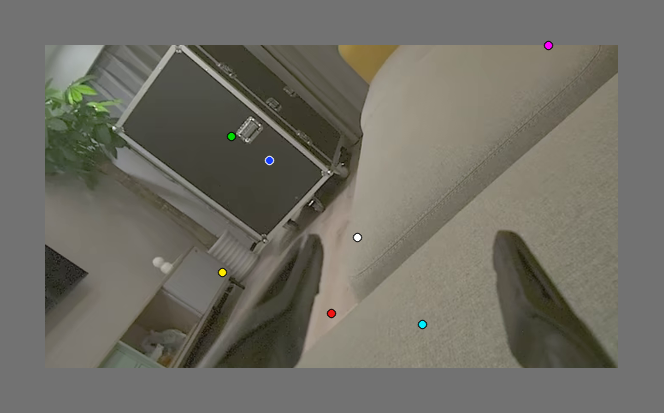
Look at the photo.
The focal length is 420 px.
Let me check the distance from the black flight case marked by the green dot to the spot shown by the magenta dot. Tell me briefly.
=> They're about 2.33 meters apart.
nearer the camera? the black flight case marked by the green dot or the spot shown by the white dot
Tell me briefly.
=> The nearer one is the spot shown by the white dot.
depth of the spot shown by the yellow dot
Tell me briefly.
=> That's 3.19 meters.
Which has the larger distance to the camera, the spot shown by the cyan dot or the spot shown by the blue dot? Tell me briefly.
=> Looks like the spot shown by the blue dot.
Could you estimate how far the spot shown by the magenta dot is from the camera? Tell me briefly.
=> The spot shown by the magenta dot sits about 0.62 meters away.
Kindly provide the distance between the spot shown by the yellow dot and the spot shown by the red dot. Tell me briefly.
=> The distance is about 1.80 meters.
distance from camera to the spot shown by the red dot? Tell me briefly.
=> It's roughly 1.57 meters from the lens.
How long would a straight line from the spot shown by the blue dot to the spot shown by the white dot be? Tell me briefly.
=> Roughly 2.12 meters.
